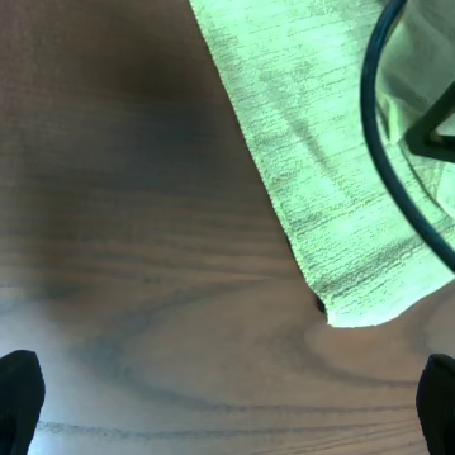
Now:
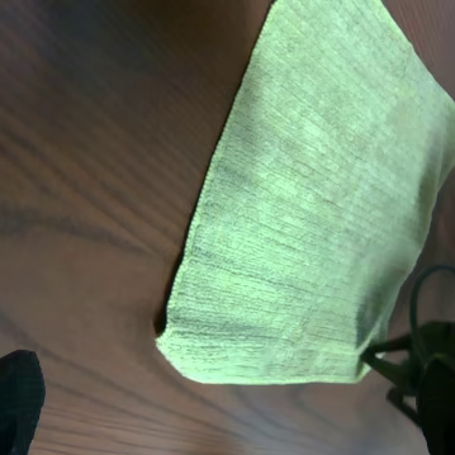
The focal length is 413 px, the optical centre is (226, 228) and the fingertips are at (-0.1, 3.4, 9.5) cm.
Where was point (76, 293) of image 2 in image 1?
[224, 347]
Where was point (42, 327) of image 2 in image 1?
[216, 389]
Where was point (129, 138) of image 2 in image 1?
[186, 199]
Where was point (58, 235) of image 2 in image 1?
[180, 308]
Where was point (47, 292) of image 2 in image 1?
[200, 358]
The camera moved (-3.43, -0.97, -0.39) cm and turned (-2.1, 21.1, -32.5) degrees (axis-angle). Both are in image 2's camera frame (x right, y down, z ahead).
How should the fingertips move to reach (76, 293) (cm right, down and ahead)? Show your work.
Same point in image 1: (224, 347)
Lens distortion: small
Without the rotation = (224, 347) rotated by (2.1, -21.1, 32.5) degrees = (5, 276)
Shift in x = 5 − 76 = -71 px
Pixels from centre = 5 − 226 = -221 px
Depth = (focal length × move right − pixels from centre × move ahead) / shift = (413 × (-3.43) − (-221) × (-0.39)) / (-71) = (-1416.59 − 86.19) / (-71) = -1502.78 / (-71) = 21.2 cm
Right of the camera = (x − centre x) × depth / focal length = (76 − 226) × 21.2 / 413 = -7.7 cm
Down from the camera = (y − centre y) × depth / focal length = (293 − 228) × 21.2 / 413 = 3.3 cm
From the fingertips = (right, down, depth) − fingertips = (-7.7, 3.3, 21.2) − (-0.1, 3.4, 9.5) = (-7.6, -0.1, 11.7) cm
Between the fingers? no
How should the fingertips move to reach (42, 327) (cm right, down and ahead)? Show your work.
Same point in image 1: (216, 389)
Lens distortion: small
Without the rotation = (216, 389) rotated by (2.1, -21.1, 32.5) degrees = (-30, 312)
Shift in x = -30 − 42 = -72 px
Pixels from centre = -30 − 226 = -256 px
Depth = (focal length × move right − pixels from centre × move ahead) / shift = (413 × (-3.43) − (-256) × (-0.39)) / (-72) = (-1416.59 − 99.84) / (-72) = -1516.43 / (-72) = 21.1 cm
Right of the camera = (x − centre x) × depth / focal length = (42 − 226) × 21.1 / 413 = -9.4 cm
Down from the camera = (y − centre y) × depth / focal length = (327 − 228) × 21.1 / 413 = 5.1 cm
From the fingertips = (right, down, depth) − fingertips = (-9.4, 5.1, 21.1) − (-0.1, 3.4, 9.5) = (-9.3, 1.7, 11.6) cm
Between the fingers? no
